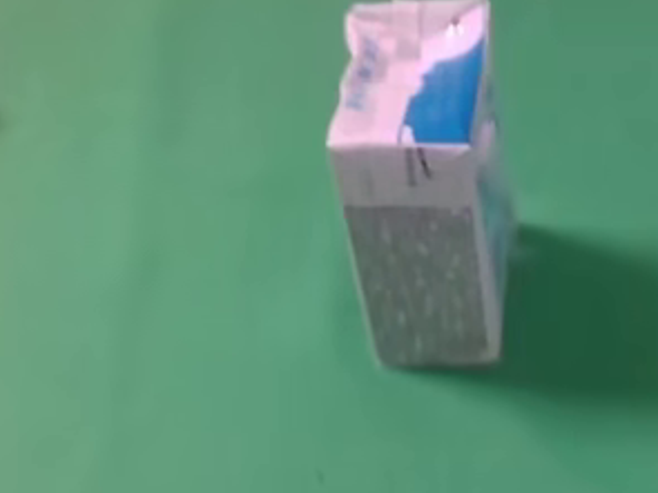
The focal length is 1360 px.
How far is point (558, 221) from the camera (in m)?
0.49
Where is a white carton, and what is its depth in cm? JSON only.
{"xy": [413, 139], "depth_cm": 37.3}
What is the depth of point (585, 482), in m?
0.43
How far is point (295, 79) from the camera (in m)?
0.54
